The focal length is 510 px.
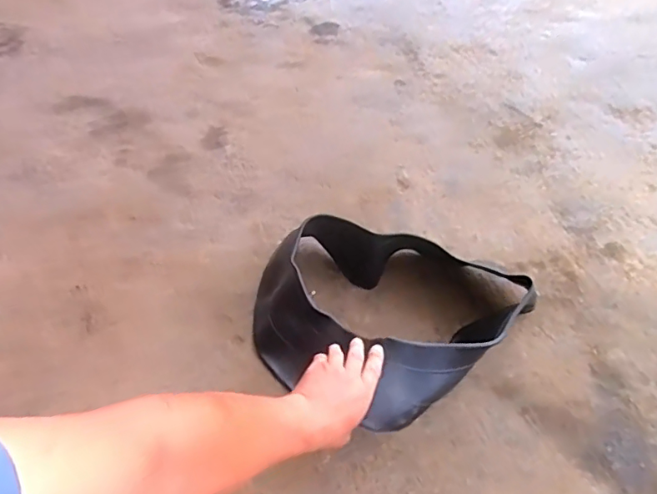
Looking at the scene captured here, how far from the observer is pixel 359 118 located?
1216 millimetres

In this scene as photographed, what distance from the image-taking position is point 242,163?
1.110m

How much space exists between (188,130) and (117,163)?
6.82 inches

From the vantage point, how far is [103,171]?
3.489 feet

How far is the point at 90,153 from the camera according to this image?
3.543 ft

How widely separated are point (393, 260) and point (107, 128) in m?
0.719

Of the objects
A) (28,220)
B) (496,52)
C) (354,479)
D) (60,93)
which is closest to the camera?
(354,479)

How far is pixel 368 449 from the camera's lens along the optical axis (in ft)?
2.362

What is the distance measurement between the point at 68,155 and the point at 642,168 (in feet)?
4.136

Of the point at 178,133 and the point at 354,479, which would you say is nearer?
the point at 354,479

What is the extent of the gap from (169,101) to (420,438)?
38.55 inches

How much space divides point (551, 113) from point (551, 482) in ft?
3.009

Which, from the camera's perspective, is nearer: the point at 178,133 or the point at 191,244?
the point at 191,244

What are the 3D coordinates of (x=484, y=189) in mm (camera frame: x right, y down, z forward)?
(330, -121, 1079)

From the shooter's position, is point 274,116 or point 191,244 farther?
point 274,116

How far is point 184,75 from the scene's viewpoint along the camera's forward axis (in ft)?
4.402

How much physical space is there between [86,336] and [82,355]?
3.4cm

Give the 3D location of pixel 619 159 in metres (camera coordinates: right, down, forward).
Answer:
(0.669, -0.200, 1.173)

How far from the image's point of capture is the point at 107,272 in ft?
2.933

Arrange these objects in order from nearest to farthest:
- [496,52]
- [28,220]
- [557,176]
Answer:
1. [28,220]
2. [557,176]
3. [496,52]

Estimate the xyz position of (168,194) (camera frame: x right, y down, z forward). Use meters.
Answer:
(-0.320, -0.106, 1.025)

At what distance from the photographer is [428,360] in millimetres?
702

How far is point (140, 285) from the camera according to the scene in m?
0.877
